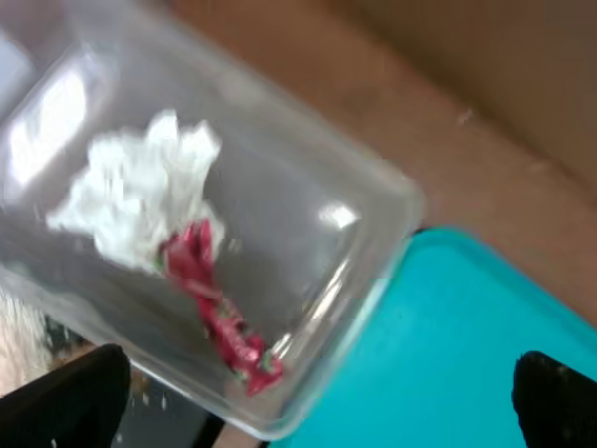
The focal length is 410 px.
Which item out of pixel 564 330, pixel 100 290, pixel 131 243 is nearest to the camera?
pixel 131 243

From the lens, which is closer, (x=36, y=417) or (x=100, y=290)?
(x=36, y=417)

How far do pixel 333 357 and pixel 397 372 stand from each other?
13.1cm

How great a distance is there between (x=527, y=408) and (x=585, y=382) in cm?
1.9

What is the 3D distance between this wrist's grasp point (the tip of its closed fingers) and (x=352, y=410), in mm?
283

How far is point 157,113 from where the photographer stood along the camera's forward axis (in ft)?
1.187

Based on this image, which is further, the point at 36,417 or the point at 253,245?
the point at 253,245

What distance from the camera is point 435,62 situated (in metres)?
0.376

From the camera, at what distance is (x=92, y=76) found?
0.360 meters

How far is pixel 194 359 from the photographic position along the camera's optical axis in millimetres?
336

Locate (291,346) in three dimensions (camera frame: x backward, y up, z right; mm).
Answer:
(-346, -105, -5)

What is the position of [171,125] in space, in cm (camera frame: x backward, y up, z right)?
(-33.0, 7.9, -10.2)

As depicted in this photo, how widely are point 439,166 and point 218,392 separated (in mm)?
287

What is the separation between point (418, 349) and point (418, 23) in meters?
0.289

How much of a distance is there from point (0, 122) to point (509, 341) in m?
0.483

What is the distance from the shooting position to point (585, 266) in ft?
1.278

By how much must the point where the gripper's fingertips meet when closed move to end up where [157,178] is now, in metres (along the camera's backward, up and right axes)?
(-0.223, 0.069, -0.113)

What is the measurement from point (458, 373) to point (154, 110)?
14.17 inches

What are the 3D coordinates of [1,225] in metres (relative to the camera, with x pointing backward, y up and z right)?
(-0.334, -0.001, -0.236)

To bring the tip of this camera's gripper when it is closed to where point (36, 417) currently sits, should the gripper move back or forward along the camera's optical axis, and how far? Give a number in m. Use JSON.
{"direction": "back", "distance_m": 0.026}

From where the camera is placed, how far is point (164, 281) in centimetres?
34.4

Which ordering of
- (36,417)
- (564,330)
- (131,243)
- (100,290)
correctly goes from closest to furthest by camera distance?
(36,417) → (131,243) → (100,290) → (564,330)

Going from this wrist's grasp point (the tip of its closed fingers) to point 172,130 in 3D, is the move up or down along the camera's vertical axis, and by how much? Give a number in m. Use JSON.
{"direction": "up", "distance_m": 0.109}

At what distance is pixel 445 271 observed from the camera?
1.217 feet

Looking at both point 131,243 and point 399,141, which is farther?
point 399,141

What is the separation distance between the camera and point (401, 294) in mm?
364

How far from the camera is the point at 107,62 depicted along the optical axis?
0.359m
